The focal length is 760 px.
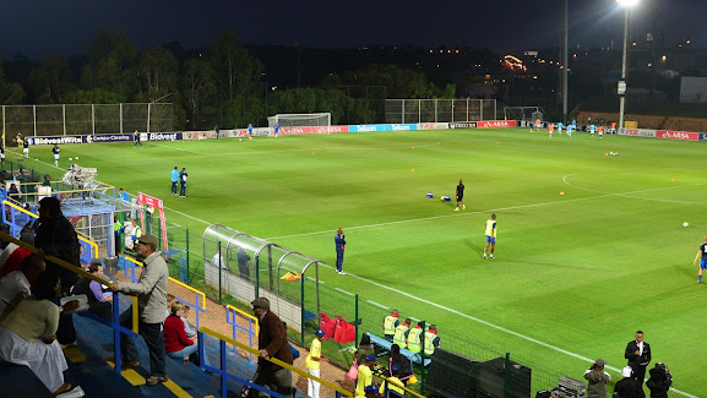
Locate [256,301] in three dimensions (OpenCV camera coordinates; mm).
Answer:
(-1210, 1285, 9499)

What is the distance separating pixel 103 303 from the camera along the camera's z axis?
31.8 feet

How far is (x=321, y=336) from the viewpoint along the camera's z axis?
1471cm

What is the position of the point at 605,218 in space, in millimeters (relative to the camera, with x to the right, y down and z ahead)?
(10864, 839, 32761)

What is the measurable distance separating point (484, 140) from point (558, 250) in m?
47.7

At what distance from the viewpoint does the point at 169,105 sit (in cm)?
7604

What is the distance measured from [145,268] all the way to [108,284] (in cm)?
96

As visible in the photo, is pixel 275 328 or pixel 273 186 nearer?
pixel 275 328

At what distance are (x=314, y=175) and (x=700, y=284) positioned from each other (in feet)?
87.5

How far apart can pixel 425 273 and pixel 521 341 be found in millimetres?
6035

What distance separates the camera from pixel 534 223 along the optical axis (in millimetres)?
31579

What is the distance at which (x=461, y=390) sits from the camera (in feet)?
47.0

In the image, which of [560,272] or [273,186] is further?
[273,186]

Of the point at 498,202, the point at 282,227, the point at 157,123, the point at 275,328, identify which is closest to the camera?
the point at 275,328

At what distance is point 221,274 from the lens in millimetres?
21114

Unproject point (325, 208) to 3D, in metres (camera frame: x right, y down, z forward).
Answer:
(-1.28, 0.44, 34.42)

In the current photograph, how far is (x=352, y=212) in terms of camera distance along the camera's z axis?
33.6 metres

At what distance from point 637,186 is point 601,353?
27.1m

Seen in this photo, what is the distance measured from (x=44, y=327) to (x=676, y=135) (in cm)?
7871

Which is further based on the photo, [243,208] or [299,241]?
[243,208]

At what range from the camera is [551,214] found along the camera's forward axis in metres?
33.6

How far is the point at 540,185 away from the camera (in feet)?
139

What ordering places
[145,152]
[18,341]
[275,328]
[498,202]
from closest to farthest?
[18,341] < [275,328] < [498,202] < [145,152]
